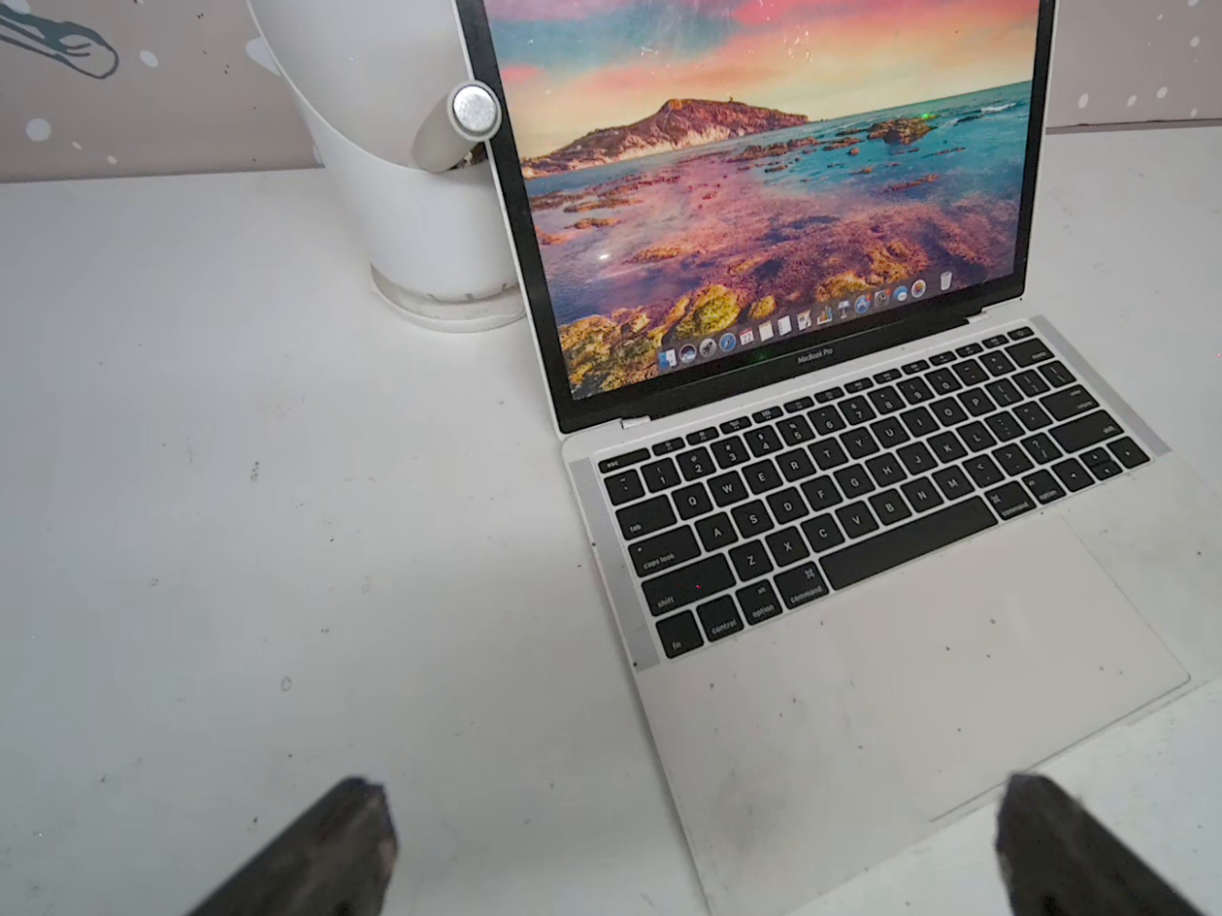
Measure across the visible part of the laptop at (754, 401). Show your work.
Actual size ~ 30.9 cm
Endpoints: (563, 436), (1072, 345)
Size in pixels = sqrt((1072 - 563)**2 + (436 - 345)**2) = 517 px
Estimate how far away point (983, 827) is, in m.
0.25
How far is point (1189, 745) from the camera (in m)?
0.27
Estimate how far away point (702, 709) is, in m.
0.27
